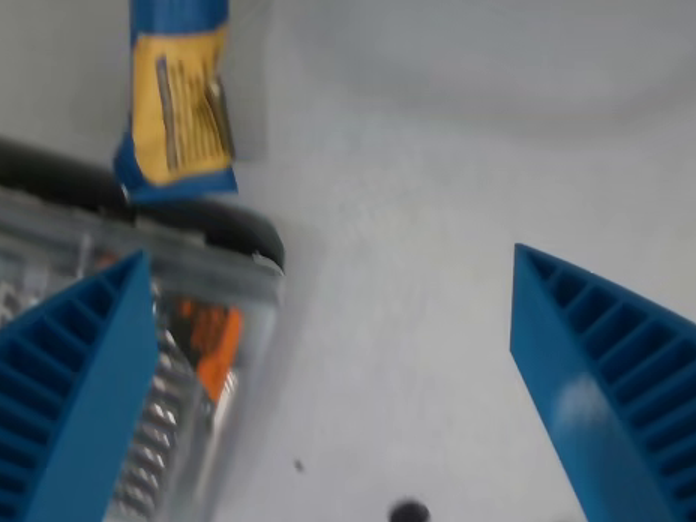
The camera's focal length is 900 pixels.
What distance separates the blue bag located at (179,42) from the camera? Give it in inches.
11.1 inches

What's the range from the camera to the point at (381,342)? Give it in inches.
14.3 inches

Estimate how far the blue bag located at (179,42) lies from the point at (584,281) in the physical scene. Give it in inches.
7.3 inches

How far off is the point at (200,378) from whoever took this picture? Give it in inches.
13.2 inches

